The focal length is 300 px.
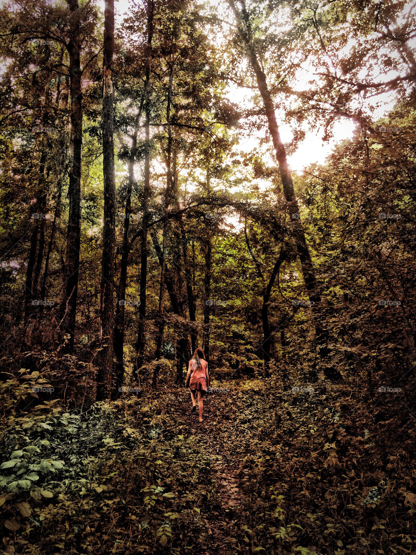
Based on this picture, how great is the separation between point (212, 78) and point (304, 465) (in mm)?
16354

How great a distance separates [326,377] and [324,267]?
5324 millimetres

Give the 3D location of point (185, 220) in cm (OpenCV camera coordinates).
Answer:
(-108, -276, 1461)

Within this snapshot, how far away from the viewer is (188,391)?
13.8 meters

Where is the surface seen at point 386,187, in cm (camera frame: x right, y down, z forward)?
(298, -150, 504)

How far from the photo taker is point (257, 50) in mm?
13852

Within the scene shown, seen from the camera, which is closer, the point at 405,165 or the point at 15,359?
the point at 405,165

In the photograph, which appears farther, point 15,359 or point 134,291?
point 134,291

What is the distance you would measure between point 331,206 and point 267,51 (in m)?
8.05

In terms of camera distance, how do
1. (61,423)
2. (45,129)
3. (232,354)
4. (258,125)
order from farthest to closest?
(232,354) → (258,125) → (45,129) → (61,423)

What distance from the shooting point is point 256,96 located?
51.4ft

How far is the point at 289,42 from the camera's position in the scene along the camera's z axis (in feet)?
44.3

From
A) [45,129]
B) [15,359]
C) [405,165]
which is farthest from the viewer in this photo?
[45,129]

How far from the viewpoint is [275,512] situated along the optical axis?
4.59 meters

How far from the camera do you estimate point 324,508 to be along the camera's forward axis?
4699 millimetres

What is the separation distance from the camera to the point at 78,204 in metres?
11.8

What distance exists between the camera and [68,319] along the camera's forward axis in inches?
406

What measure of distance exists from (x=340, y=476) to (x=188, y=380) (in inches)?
211

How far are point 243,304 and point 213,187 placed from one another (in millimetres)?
8752

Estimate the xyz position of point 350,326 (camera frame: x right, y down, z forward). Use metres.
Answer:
(2.79, 0.95, 5.89)

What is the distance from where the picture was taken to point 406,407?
4.34 meters

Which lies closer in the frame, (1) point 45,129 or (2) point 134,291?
(1) point 45,129

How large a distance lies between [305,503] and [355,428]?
2254 millimetres
